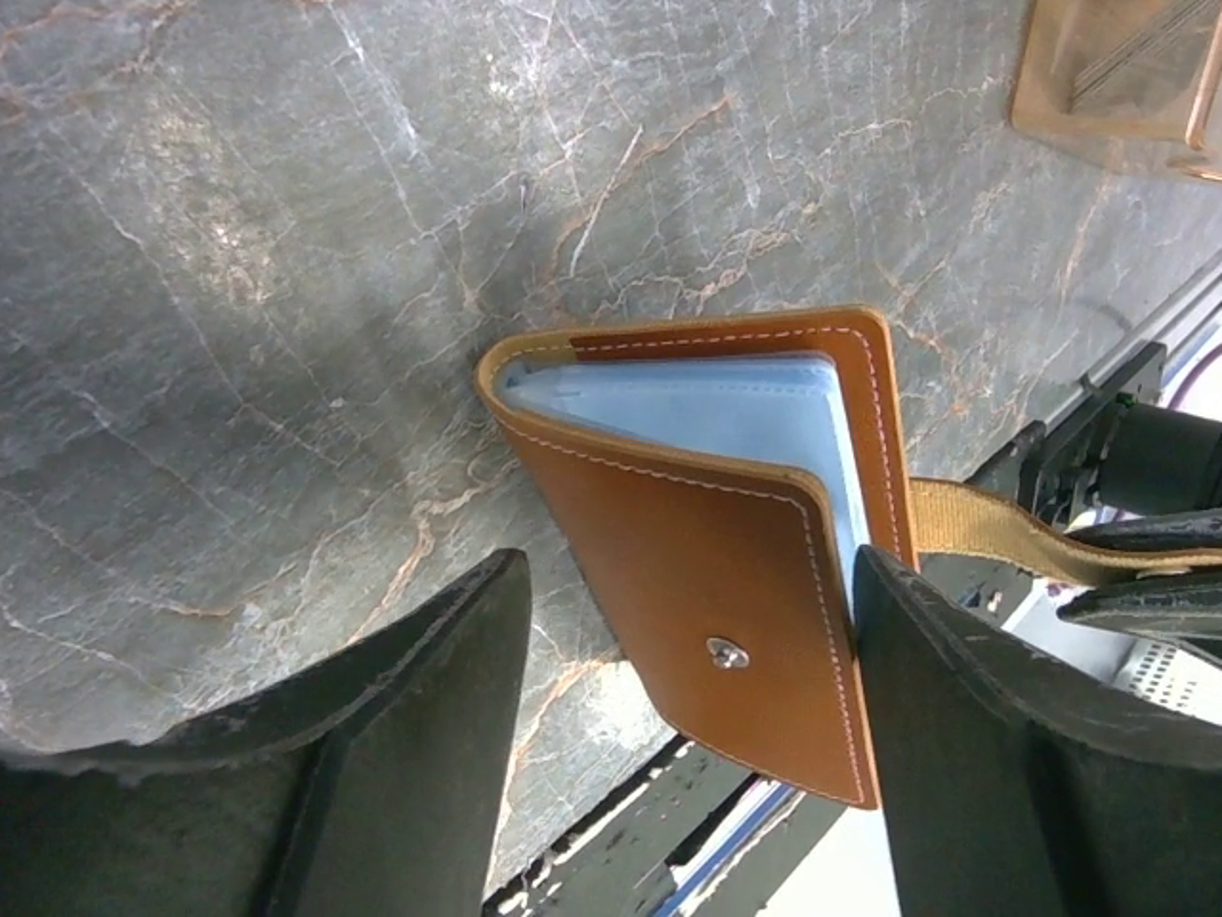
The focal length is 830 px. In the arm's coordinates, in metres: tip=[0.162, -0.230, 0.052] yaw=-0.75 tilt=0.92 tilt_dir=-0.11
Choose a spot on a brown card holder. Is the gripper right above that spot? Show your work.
Brown card holder: at (699, 530)
Going straight down, the gripper lands at: (688, 564)
Gap right in the image ≈ -0.005 m
Gap up in the image ≈ 0.011 m
Image right, in the arm's axes = (cos(yaw), sin(yaw)) = (cos(-0.75), sin(-0.75)) = (0.732, -0.682)
Image up, in the arm's axes = (-sin(yaw), cos(yaw)) = (0.682, 0.732)
Move = gap right × image right + gap up × image up = -0.005 × (0.732, -0.682) + 0.011 × (0.682, 0.732) = (0.004, 0.011) m
New position = tip + move = (0.162, -0.230) + (0.004, 0.011) = (0.166, -0.219) m
Distance to move = √(0.004² + 0.011²) = 0.012 m
Lined up (within 0.02 m)? 0.012 < 0.02, so yes
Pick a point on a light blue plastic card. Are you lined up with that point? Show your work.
Light blue plastic card: at (749, 409)
Going straight down, the gripper lands at: (688, 564)
Gap right in the image ≈ 0.009 m
Gap up in the image ≈ 0.029 m
Image right, in the arm's axes = (cos(yaw), sin(yaw)) = (cos(-0.75), sin(-0.75)) = (0.732, -0.682)
Image up, in the arm's axes = (-sin(yaw), cos(yaw)) = (0.682, 0.732)
Move = gap right × image right + gap up × image up = 0.009 × (0.732, -0.682) + 0.029 × (0.682, 0.732) = (0.026, 0.015) m
New position = tip + move = (0.162, -0.230) + (0.026, 0.015) = (0.188, -0.215) m
Distance to move = √(0.026² + 0.015²) = 0.030 m
Lined up (within 0.02 m)? 0.030 ≥ 0.02, so no
